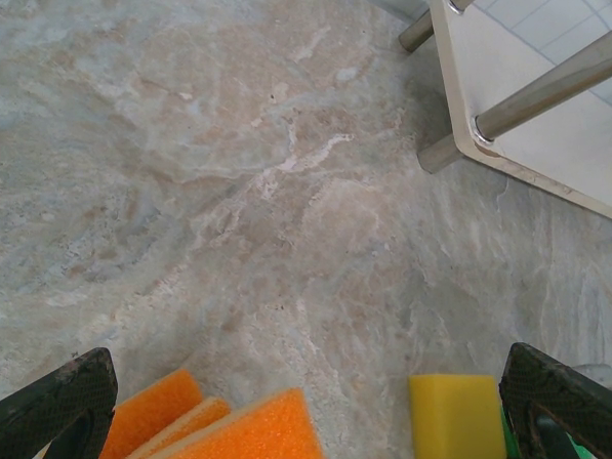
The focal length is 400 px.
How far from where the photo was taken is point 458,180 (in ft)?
1.40

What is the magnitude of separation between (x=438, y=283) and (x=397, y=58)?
25.1cm

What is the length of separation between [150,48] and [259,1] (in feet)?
0.42

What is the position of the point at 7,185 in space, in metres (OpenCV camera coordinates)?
(-0.151, -0.022, 0.201)

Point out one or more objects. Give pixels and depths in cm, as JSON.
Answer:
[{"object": "orange sponges", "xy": [222, 442], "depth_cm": 15.7}, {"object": "yellow sponge", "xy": [456, 422], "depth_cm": 27.7}]

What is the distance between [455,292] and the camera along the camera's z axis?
0.36 meters

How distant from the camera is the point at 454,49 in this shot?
0.38 metres

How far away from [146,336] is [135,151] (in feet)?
0.36

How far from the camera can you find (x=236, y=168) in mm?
279

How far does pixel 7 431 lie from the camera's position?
0.06 meters

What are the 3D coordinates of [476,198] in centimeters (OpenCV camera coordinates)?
(18.4, -3.4, 43.3)

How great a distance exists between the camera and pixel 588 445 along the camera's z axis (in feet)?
0.22

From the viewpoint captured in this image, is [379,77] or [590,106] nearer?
[379,77]

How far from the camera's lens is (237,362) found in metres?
0.23

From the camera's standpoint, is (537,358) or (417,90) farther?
(417,90)

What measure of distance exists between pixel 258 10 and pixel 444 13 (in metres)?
0.18

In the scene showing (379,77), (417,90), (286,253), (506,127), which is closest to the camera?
(286,253)

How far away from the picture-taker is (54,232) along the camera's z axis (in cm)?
20.6
